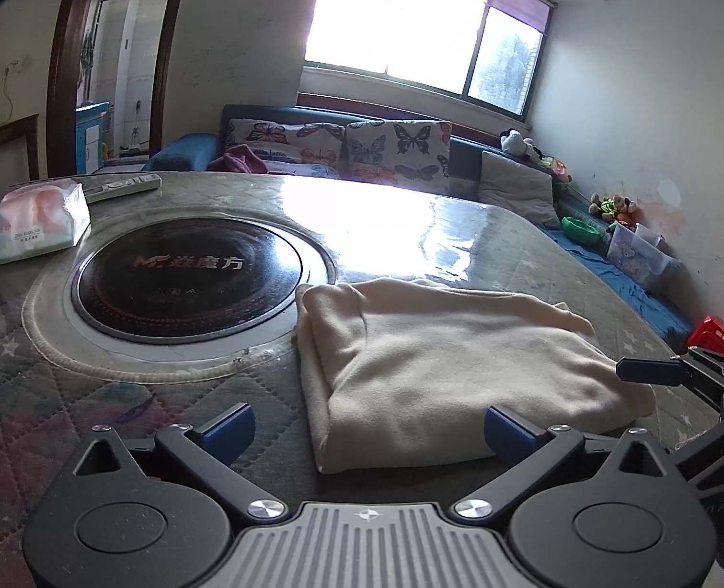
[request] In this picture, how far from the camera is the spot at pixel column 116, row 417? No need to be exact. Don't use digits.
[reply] sixteen centimetres
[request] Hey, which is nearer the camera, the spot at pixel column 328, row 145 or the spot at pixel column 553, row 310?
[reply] the spot at pixel column 553, row 310
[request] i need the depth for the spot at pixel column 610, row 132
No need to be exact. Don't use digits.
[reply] one hundred ninety centimetres
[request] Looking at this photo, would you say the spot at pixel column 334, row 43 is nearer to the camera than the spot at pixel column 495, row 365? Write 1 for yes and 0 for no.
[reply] 0
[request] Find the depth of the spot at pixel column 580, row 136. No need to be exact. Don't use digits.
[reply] two hundred nineteen centimetres
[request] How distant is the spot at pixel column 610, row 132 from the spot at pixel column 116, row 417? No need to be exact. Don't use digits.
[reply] two hundred eighty-six centimetres
